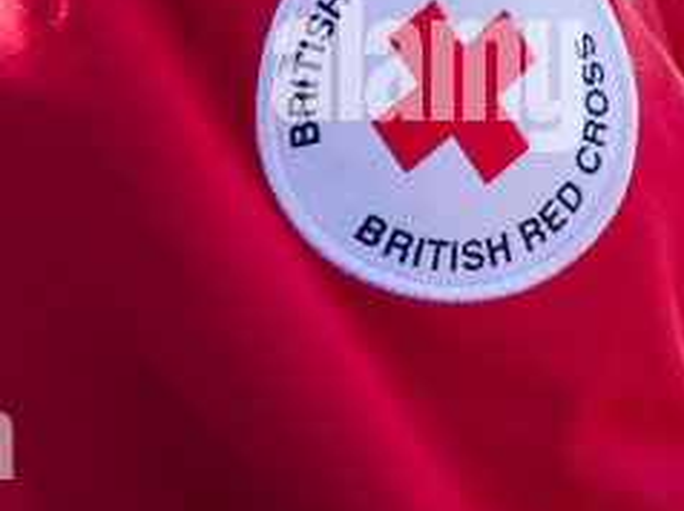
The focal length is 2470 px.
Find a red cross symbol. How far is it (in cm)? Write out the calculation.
Position in the image: (458, 93)
Endpoints: (435, 1), (481, 176)
Span in pixels = sqrt((481 - 435)^2 + (176 - 1)^2) = 181 px
True span ≈ 3.3 cm
Distance from the camera = focal length * true span / span in pixels = 2470 * 3.3 / 181 = 45.0 cm
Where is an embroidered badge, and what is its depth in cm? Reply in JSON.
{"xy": [446, 93], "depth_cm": 45.4}
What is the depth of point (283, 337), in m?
0.43
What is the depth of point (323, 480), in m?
0.44
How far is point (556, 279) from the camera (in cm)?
45.3
